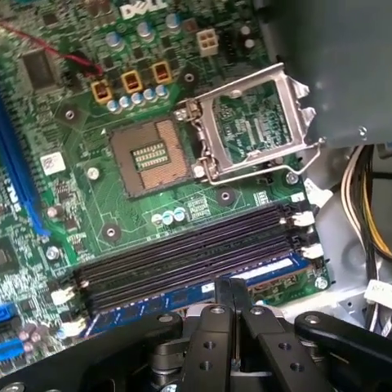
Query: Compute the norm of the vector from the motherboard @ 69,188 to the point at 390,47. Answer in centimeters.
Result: I'd say 17.8 cm.
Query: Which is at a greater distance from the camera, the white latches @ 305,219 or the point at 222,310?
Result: The farther one is the white latches @ 305,219.
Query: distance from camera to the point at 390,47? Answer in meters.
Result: 0.103 m or so.
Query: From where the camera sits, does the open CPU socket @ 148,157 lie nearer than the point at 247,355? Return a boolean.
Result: False
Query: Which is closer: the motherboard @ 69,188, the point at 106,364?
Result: The point at 106,364 is the nearer one.
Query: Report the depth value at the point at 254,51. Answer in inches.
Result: I'd estimate 7.6 in.
